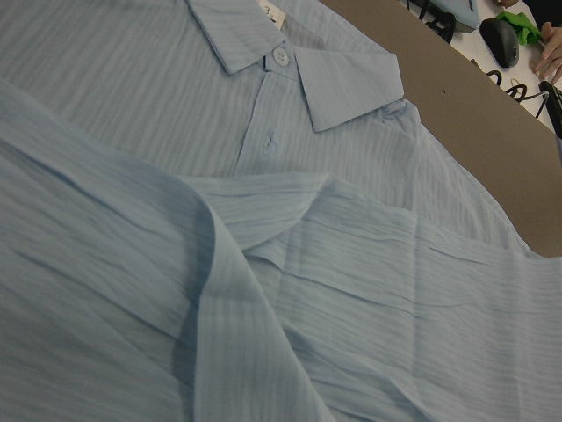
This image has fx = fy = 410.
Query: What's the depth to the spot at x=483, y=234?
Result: 12.7 inches
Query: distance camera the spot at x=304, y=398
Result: 6.9 inches
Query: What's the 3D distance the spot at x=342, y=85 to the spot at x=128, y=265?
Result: 7.7 inches
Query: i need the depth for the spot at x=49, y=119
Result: 6.6 inches
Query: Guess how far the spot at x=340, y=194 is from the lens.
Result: 9.7 inches
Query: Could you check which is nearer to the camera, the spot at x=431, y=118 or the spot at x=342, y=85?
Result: the spot at x=342, y=85
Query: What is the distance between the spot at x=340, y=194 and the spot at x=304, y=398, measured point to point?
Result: 4.6 inches
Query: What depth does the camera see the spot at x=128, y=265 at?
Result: 6.3 inches
